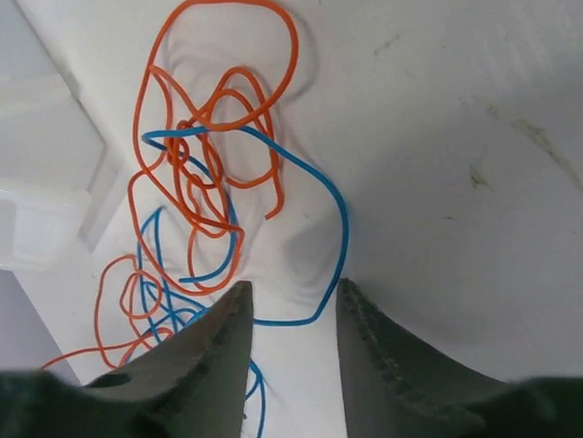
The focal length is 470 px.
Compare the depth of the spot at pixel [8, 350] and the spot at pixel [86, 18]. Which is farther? the spot at pixel [8, 350]
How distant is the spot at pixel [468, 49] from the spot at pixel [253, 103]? 7.0 cm
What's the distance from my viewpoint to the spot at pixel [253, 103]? 14.7 cm
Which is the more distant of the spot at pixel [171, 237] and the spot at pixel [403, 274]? the spot at pixel [171, 237]
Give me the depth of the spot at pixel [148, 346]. 31.2 cm
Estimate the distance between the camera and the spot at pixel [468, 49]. 9.6 cm
